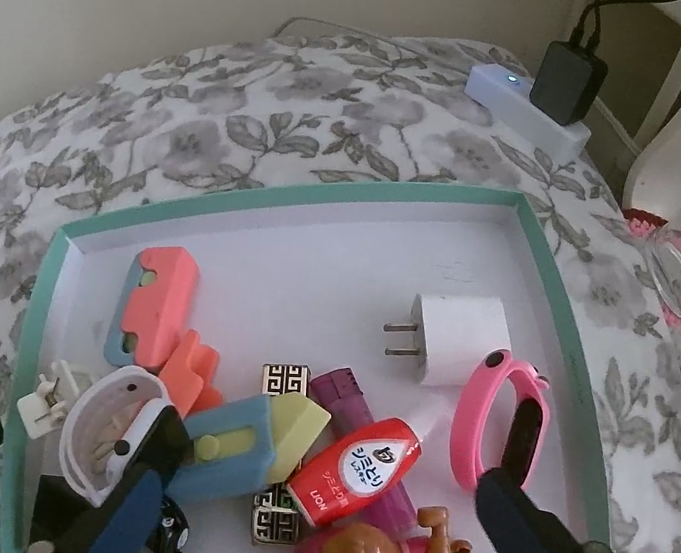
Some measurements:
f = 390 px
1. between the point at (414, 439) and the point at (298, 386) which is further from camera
The point at (298, 386).
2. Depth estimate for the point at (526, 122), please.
296 mm.
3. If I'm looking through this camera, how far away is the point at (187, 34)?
401 mm.
